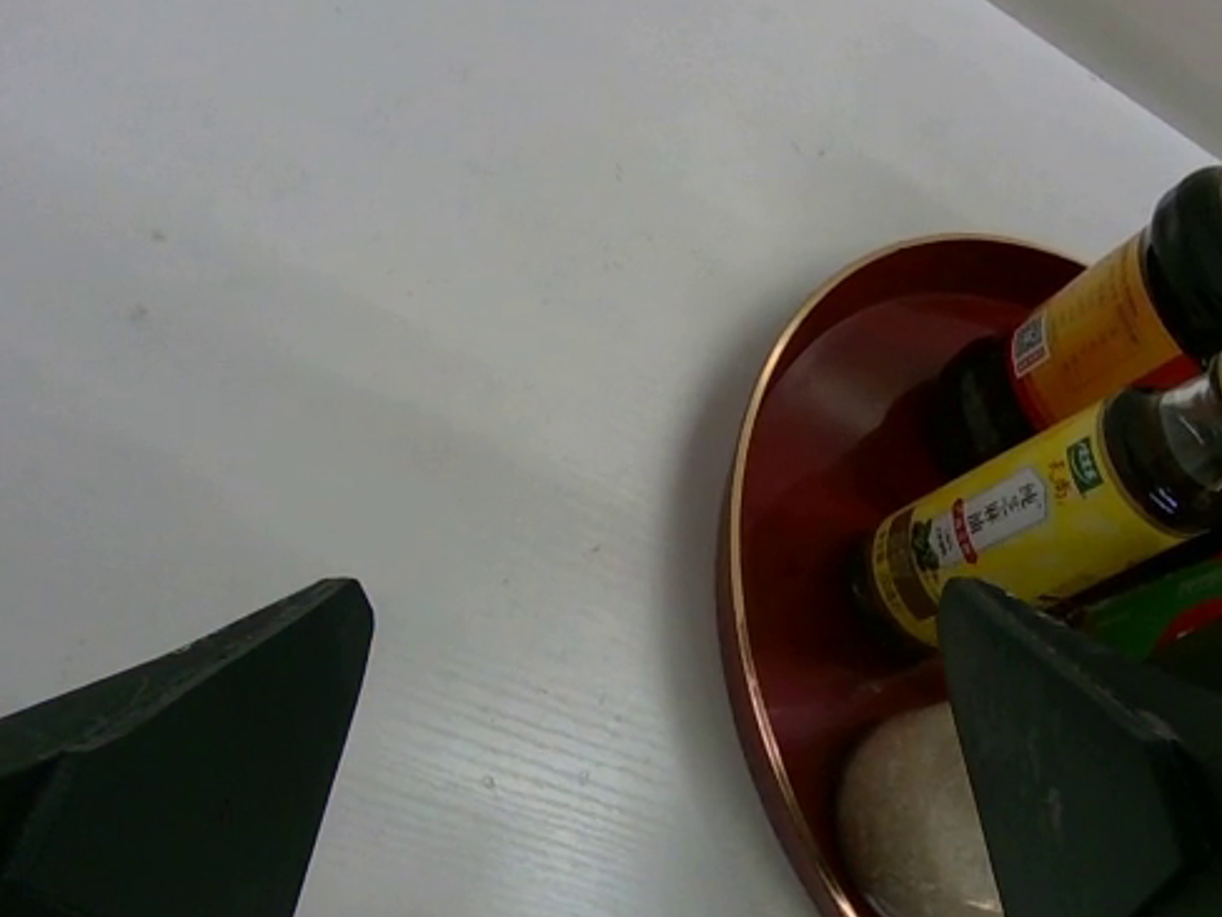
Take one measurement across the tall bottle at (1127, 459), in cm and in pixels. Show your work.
True size ≈ 3.6 cm
Edges: (1100, 403), (1171, 547)
Apparent size = √((1171 − 1100)² + (547 − 403)²) = 161 px
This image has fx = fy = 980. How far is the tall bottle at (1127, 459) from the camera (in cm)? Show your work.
Depth = focal length × true size ÷ apparent size = 980 × 3.6 ÷ 161 = 21.9 cm
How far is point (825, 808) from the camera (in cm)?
26.6
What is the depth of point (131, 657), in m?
0.212
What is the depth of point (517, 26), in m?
0.337
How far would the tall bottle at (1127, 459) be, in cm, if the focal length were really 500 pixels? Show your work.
Depth = focal length × true size ÷ apparent size = 500 × 3.6 ÷ 161 = 11.2 cm
